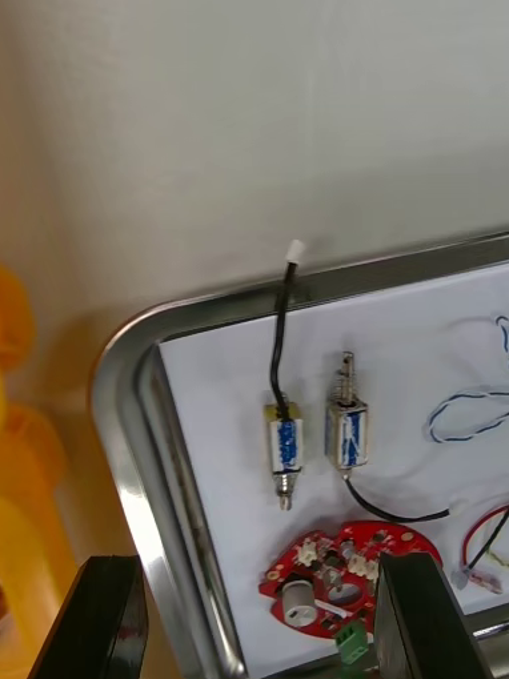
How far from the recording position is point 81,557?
0.252 m

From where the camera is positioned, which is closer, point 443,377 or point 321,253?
point 321,253

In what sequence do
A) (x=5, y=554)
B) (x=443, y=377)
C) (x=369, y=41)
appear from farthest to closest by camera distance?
1. (x=443, y=377)
2. (x=369, y=41)
3. (x=5, y=554)

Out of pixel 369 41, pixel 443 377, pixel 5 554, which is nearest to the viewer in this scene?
pixel 5 554

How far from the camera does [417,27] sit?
0.624ft

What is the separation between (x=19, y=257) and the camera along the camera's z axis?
19.9 centimetres

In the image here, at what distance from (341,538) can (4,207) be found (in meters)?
0.204

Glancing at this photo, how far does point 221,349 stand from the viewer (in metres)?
0.221

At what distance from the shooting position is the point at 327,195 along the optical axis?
0.680ft

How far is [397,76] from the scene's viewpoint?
7.69 inches

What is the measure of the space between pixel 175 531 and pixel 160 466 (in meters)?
0.033

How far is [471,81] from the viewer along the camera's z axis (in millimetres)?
200

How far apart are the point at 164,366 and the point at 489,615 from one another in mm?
245

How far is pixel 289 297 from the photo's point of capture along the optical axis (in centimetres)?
18.7

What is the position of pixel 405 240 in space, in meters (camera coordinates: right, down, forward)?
(0.064, -0.042, 0.219)

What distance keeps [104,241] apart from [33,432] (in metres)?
0.080

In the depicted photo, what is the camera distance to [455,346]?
23.8 cm

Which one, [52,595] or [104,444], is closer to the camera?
[52,595]

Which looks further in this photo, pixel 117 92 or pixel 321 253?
pixel 321 253

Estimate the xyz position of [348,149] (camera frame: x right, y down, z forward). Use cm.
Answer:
(3.7, -7.5, 20.2)

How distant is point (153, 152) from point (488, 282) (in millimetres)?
152

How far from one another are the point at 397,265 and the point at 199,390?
9.8cm

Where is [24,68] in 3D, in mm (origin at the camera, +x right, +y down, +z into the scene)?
(-79, -93, 177)
